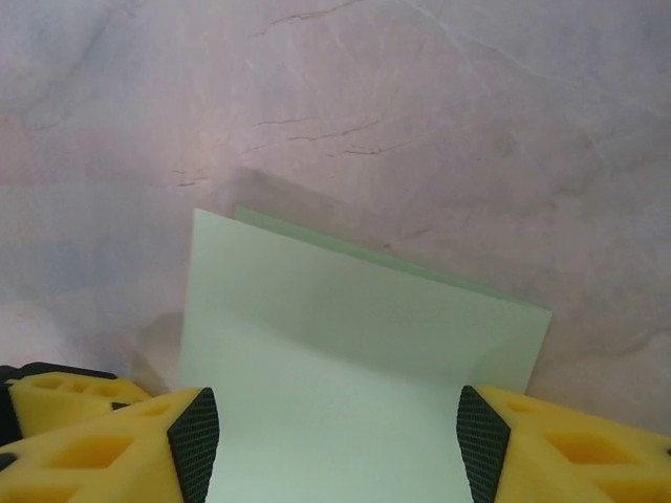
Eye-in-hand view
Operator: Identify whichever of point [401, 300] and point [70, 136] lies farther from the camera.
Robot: Point [70, 136].
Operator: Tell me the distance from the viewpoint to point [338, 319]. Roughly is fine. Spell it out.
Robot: One hundred fourteen millimetres.
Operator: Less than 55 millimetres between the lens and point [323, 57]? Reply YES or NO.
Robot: NO.
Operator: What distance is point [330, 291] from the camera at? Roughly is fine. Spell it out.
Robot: One hundred fifteen millimetres.
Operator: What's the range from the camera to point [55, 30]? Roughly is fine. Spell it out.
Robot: One hundred eighty-two millimetres.
